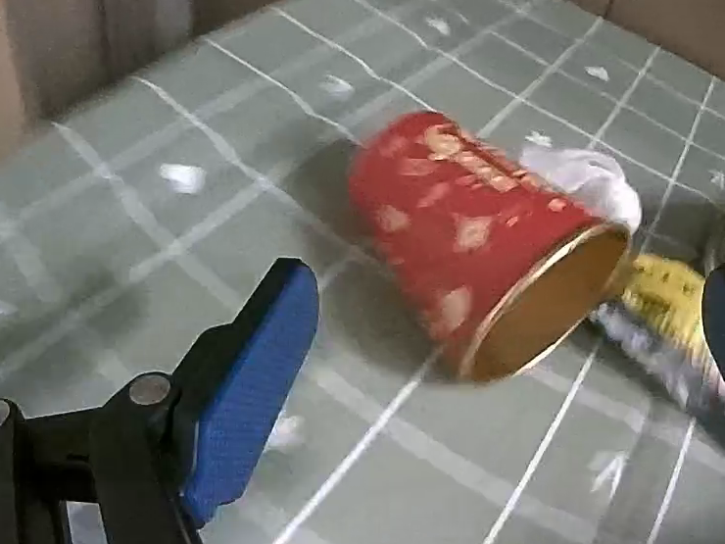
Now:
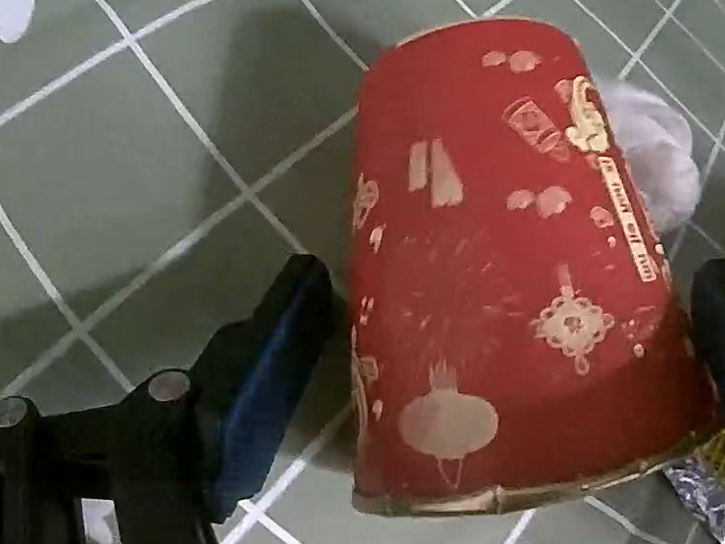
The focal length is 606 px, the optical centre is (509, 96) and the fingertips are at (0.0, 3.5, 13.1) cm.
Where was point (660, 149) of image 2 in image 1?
[601, 181]
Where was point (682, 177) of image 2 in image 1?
[618, 194]
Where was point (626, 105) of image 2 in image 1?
[571, 160]
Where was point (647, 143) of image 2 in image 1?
[591, 180]
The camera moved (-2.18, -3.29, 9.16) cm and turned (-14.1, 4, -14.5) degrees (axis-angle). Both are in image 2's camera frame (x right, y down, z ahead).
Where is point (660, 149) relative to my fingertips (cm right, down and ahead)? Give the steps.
Match in image 1: (601, 181)
Lens distortion: small
With the camera's turn undone = (601, 181) rotated by (14.1, -4, 14.5) degrees = (553, 47)
Disparity in x = 553 - 660 = -107 px
Pixels from centre = 553 - 509 = 44 px
Depth = (focal length * move right - pixels from centre * move ahead) / disparity = (606 * (-2.18) - 44 * 9.16) / (-107) = (-1321.08 - 403.04) / (-107) = -1724.12 / (-107) = 16.1 cm
Right of the camera = (x - centre x) * depth / focal length = (660 - 509) * 16.1 / 606 = 4.0 cm
Down from the camera = (y - centre y) * depth / focal length = (149 - 96) * 16.1 / 606 = 1.4 cm
From the fingertips = (right, down, depth) - fingertips = (4.0, 1.4, 16.1) - (0.0, 3.5, 13.1) = (4.0, -2.1, 3.0) cm
Between the fingers? no
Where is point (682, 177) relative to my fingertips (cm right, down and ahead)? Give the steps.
Match in image 1: (618, 194)
Lens distortion: small
With the camera's turn undone = (618, 194) rotated by (14.1, -4, 14.5) degrees = (565, 64)
Disparity in x = 565 - 682 = -117 px
Pixels from centre = 565 - 509 = 56 px
Depth = (focal length * move right - pixels from centre * move ahead) / disparity = (606 * (-2.18) - 56 * 9.16) / (-117) = (-1321.08 - 512.96) / (-117) = -1834.04 / (-117) = 15.7 cm
Right of the camera: about 4.6 cm
Down from the camera: about 2.2 cm
From the fingertips = (right, down, depth) - fingertips = (4.6, 2.2, 15.7) - (0.0, 3.5, 13.1) = (4.6, -1.3, 2.6) cm
Between the fingers? no
